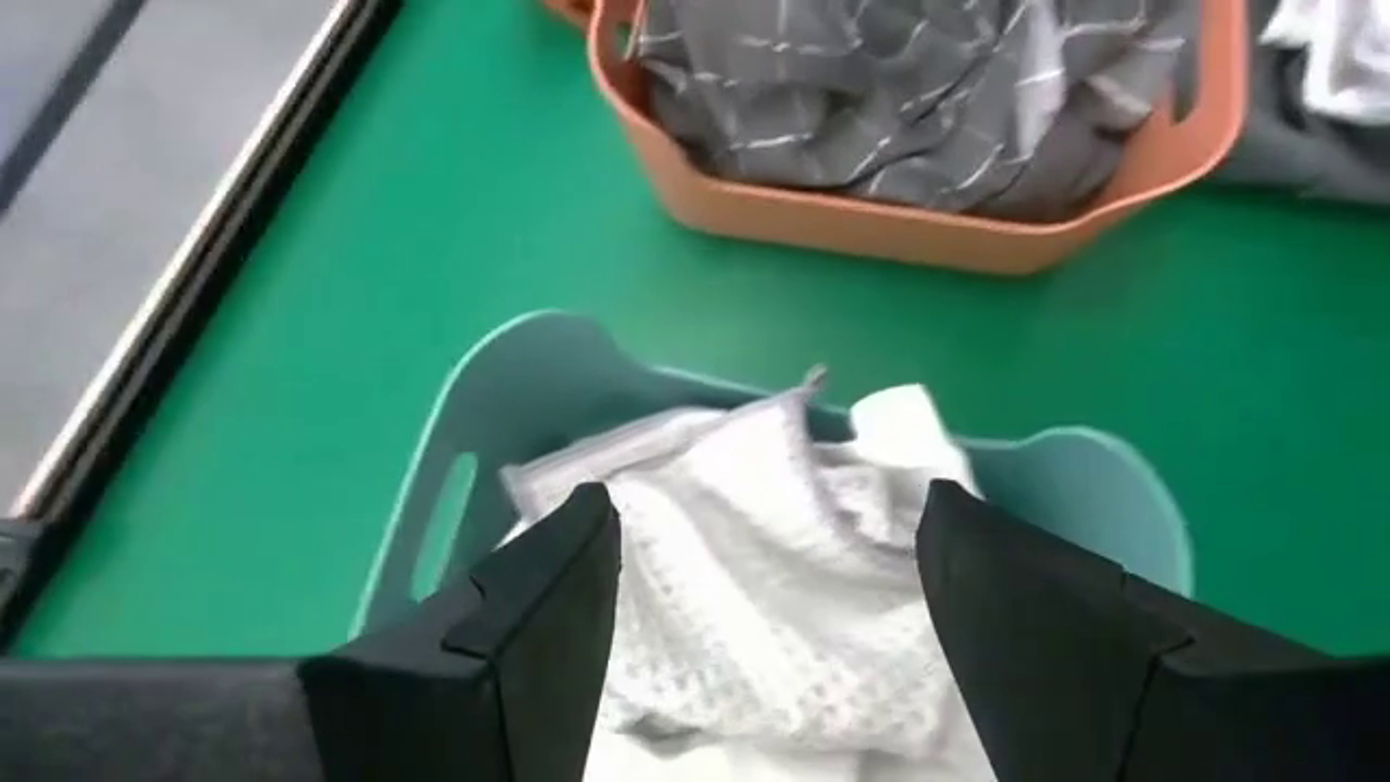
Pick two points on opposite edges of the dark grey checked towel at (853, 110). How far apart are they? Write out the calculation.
True size ≈ 24.3 cm
Opposite edges: (654, 110), (1150, 110)
Apparent size = 1150 - 654 = 496 px
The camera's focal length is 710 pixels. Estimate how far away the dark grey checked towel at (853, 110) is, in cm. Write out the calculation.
Depth = focal length · true size / apparent size = 710 · 24.3 / 496 = 34.8 cm
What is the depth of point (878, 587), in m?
0.240
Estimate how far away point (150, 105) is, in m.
1.529
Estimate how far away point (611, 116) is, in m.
0.444
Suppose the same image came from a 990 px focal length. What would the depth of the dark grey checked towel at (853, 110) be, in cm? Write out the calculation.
Depth = focal length · true size / apparent size = 990 · 24.3 / 496 = 48.5 cm
